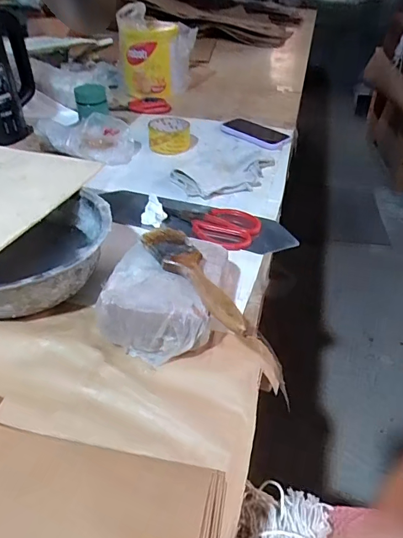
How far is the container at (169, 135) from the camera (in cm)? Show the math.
Opposite edges: (148, 135), (191, 135)
Real span across the line of sight ≈ 9.0 cm
Span in pixels = 191 − 148 = 43 px
Focal length ≈ 410 px
Depth = focal length × real span / span in pixels = 410 × 9.0 / 43 = 85.8 cm
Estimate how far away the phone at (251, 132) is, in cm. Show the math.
Opposite edges: (223, 122), (282, 145)
Real span across the line of sight ≈ 13.9 cm
Span in pixels = √((282 − 223)² + (145 − 122)²) = 63 px
Depth = focal length × real span / span in pixels = 410 × 13.9 / 63 = 90.5 cm
